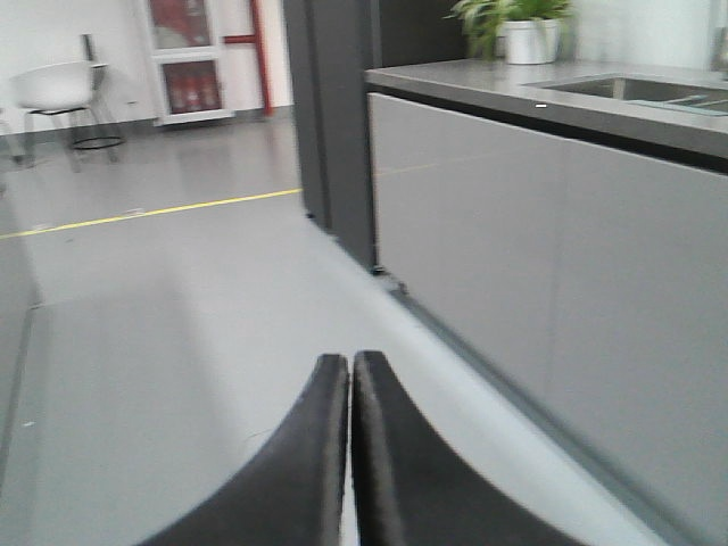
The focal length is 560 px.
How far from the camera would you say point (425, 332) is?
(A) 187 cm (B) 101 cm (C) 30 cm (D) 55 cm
(A) 187 cm
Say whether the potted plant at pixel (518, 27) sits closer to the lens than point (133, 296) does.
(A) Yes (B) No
(A) Yes
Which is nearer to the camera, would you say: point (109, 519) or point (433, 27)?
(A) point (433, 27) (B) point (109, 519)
(B) point (109, 519)
